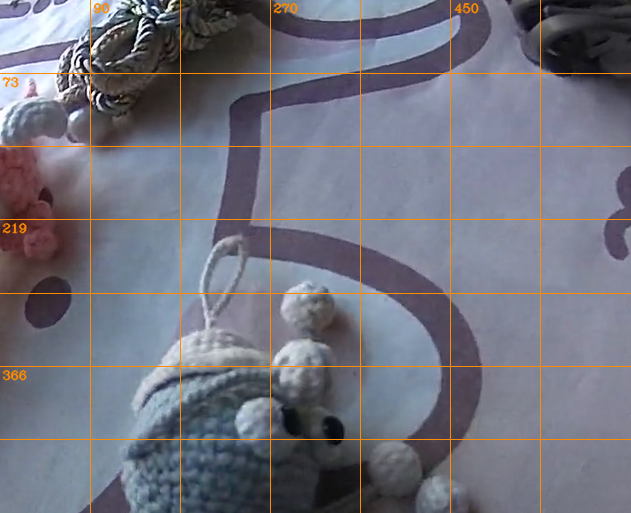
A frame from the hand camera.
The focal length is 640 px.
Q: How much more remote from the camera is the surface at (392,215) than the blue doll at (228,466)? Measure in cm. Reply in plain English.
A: 9 centimeters more distance.
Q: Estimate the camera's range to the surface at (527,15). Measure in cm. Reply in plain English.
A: It's 19 centimeters away.
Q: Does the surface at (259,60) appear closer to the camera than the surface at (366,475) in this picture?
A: No.
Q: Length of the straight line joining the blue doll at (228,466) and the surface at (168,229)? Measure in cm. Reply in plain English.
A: It comes to 12 centimeters.
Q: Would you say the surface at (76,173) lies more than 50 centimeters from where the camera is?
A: No.
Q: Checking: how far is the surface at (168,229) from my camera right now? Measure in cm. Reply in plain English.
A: 22 centimeters from the camera.
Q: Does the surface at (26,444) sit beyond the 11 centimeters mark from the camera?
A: Yes.
